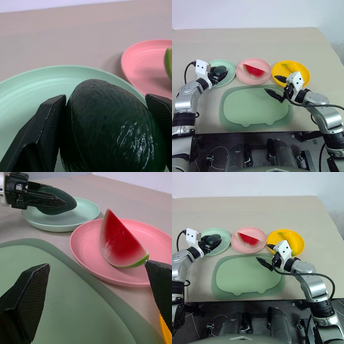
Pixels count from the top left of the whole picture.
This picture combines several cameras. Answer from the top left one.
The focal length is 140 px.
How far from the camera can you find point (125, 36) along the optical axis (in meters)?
0.320

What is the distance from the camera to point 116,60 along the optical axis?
24.0 centimetres

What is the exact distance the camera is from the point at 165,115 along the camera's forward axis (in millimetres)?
71

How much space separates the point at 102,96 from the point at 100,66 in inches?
6.07

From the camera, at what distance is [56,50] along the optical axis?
0.276 meters

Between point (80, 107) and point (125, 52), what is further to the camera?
point (125, 52)

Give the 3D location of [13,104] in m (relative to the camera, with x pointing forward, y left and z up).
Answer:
(0.170, 0.086, -0.022)

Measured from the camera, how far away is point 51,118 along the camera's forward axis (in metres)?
0.070

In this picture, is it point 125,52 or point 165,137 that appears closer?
point 165,137

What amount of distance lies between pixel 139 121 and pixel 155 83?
0.150m

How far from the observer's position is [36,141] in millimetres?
58

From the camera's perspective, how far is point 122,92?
0.085 m

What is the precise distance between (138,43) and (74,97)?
0.680 ft

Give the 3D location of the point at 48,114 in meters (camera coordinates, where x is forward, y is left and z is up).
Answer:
(0.068, 0.018, -0.014)

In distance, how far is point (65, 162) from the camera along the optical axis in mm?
73
